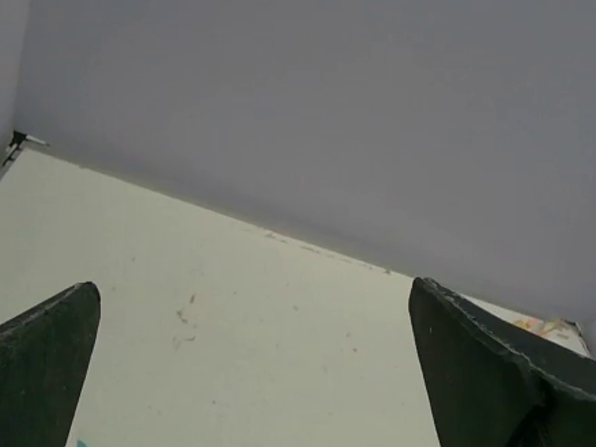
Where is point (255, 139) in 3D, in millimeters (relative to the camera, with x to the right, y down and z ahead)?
(-70, -137, 857)

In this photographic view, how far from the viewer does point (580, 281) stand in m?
1.068

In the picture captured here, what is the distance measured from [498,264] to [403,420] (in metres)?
0.422

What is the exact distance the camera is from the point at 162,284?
0.741 m

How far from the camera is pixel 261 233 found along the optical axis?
0.912 meters

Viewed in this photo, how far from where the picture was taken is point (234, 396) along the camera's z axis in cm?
66.4

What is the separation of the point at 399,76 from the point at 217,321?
44.5 centimetres

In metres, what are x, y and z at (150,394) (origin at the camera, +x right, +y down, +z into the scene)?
(-0.171, 0.198, 0.616)

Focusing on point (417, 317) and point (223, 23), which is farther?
point (223, 23)

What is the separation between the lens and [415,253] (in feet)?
3.329

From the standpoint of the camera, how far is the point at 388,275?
3.212 ft

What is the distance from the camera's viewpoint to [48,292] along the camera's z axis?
0.653 m

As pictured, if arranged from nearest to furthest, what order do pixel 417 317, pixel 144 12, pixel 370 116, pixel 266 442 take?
pixel 417 317
pixel 266 442
pixel 144 12
pixel 370 116

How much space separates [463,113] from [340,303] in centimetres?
35.9

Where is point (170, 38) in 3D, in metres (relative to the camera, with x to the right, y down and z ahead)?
(-0.184, -0.268, 0.751)

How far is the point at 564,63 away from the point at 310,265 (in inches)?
19.63

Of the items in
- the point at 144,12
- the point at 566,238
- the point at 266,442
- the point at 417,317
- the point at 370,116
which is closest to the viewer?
the point at 417,317

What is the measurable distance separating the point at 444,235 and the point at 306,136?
33.1cm

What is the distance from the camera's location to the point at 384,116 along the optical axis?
830mm

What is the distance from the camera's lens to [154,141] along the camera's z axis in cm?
85.9

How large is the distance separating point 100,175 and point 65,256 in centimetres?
18.7

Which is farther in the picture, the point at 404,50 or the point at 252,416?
the point at 404,50

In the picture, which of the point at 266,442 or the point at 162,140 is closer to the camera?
the point at 266,442
